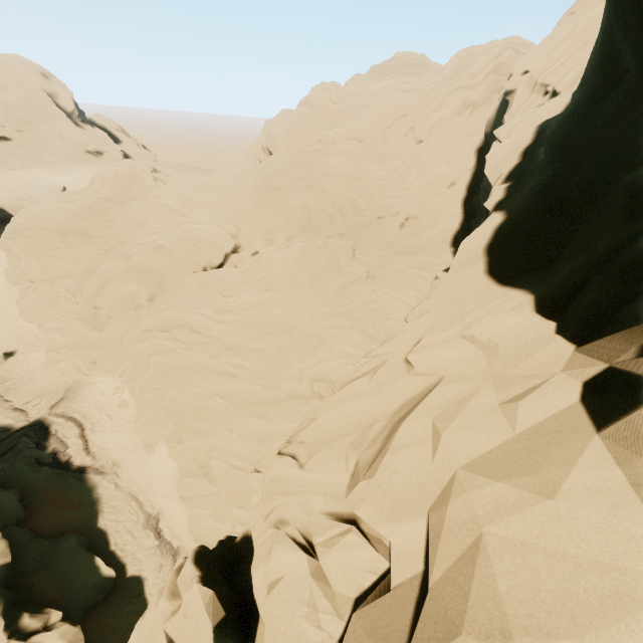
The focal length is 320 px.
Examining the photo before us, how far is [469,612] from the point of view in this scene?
2.85 metres

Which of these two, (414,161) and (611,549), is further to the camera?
(414,161)

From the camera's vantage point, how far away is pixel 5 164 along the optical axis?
65.4m

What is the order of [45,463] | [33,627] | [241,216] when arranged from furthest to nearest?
1. [241,216]
2. [45,463]
3. [33,627]

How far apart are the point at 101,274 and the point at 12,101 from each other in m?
73.4

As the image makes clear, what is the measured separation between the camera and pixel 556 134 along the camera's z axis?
570 centimetres

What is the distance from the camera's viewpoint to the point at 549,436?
3.72 metres

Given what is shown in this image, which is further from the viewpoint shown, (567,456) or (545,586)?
(567,456)

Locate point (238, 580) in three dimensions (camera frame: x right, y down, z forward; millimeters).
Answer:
(-1620, 5058, 6285)

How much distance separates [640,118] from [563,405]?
13.3ft

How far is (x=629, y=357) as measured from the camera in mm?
3643

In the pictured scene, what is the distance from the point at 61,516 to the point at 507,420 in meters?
27.2

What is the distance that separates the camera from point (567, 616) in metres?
2.39

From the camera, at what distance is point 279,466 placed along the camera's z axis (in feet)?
21.9

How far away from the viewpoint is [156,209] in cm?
3253

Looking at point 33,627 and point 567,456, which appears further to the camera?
point 33,627

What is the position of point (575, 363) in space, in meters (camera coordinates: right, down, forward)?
(3.51, 0.58, 4.45)

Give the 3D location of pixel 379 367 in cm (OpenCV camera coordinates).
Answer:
(153, 121, 851)

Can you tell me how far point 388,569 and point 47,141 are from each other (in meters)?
99.3

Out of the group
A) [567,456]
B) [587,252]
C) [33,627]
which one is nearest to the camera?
[567,456]

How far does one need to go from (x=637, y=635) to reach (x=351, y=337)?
16299mm

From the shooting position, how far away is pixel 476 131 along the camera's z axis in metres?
25.2

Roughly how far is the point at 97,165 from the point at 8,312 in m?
49.2
